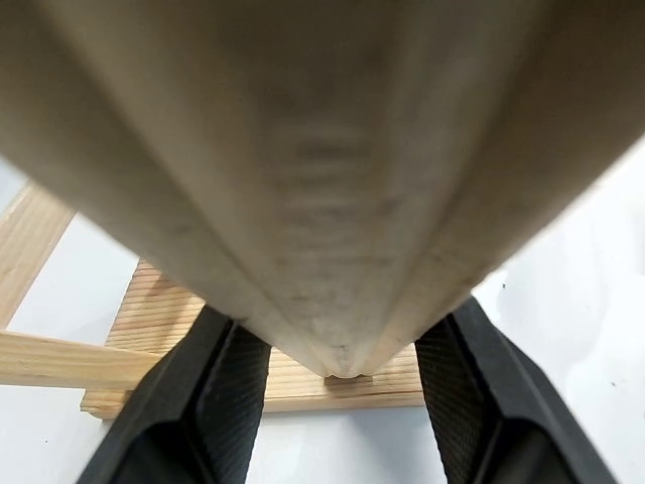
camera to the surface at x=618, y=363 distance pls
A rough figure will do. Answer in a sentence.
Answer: Looking through the camera, the surface at x=618, y=363 is about 0.19 meters away.
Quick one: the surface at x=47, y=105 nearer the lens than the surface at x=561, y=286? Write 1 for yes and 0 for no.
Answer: 1
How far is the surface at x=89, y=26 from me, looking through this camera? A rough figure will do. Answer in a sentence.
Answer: Looking through the camera, the surface at x=89, y=26 is about 0.03 meters away.
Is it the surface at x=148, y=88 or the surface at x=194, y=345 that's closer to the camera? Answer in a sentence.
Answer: Of the surface at x=148, y=88 and the surface at x=194, y=345, the one in front from the camera's view is the surface at x=148, y=88.
